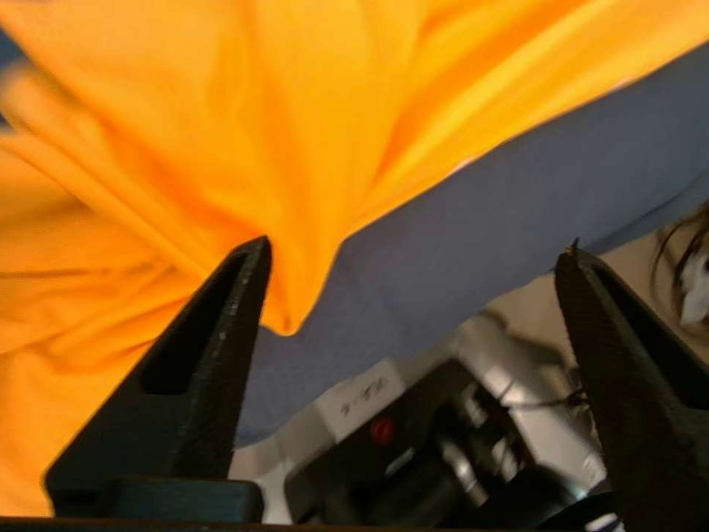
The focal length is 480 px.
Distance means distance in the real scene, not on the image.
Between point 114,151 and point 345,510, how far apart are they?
553 millimetres

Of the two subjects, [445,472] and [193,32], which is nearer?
[193,32]

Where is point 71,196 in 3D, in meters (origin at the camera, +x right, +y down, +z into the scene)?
(-0.096, -0.024, 0.169)

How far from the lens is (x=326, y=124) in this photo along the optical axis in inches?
7.11

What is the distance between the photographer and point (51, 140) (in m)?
0.162

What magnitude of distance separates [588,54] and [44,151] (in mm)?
250

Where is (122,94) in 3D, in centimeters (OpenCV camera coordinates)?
(-7.3, -5.5, 15.7)

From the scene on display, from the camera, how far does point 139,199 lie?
0.547 ft

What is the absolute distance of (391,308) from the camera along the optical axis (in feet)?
0.835

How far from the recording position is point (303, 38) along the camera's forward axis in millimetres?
173

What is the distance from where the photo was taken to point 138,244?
6.99 inches

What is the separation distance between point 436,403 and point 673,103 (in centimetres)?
44.7

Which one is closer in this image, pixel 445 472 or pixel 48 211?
pixel 48 211

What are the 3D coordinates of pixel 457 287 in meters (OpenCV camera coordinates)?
(0.060, 0.013, 0.275)

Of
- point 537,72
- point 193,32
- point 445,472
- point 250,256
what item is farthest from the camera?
point 445,472

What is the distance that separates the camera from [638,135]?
299mm

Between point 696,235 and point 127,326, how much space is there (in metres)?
1.228

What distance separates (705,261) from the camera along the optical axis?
40.42 inches

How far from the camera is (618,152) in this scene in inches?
11.59

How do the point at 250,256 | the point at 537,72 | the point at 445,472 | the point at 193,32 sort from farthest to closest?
1. the point at 445,472
2. the point at 537,72
3. the point at 193,32
4. the point at 250,256

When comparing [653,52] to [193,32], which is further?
[653,52]

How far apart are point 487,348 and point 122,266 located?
53.0cm
